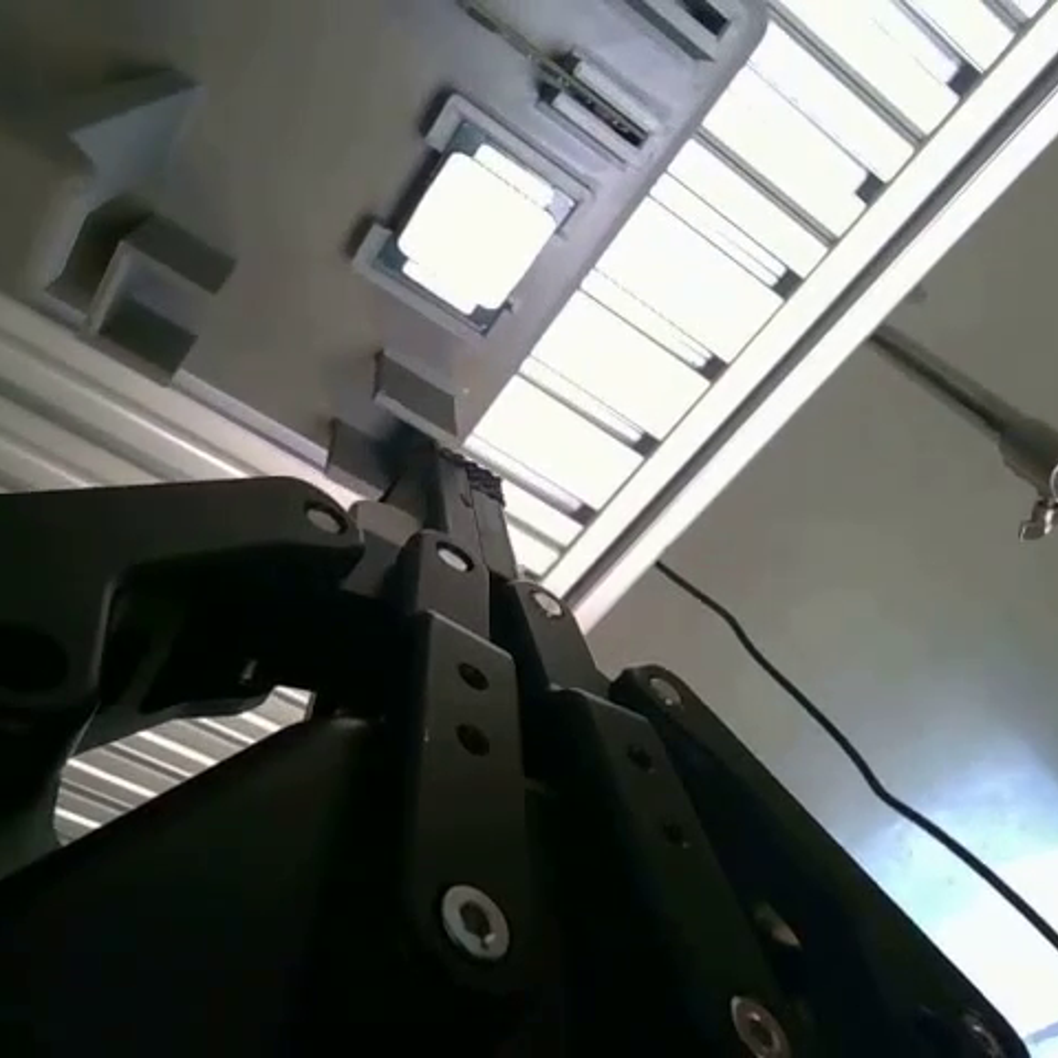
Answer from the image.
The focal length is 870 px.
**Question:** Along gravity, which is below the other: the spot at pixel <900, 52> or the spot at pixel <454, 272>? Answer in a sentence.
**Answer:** It's the spot at pixel <900, 52>.

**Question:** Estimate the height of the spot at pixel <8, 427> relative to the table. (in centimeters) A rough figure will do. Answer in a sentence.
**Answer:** It's 0 cm up.

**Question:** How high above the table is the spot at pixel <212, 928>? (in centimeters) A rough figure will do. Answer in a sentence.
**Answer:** It's 28 cm up.

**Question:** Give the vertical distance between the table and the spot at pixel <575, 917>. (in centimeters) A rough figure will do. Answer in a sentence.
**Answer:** Its height is 27 cm.

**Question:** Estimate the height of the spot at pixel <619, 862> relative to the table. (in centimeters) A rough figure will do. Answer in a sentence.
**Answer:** Its height is 27 cm.

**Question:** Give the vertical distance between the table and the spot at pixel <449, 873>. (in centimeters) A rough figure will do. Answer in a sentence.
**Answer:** It's 28 cm up.

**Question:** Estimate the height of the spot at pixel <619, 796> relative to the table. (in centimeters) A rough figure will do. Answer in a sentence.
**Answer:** It's 26 cm up.

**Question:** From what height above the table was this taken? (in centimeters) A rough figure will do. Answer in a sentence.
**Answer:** The camera is at 32 cm.

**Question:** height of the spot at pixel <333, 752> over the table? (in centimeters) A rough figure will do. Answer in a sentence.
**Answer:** It's 26 cm up.

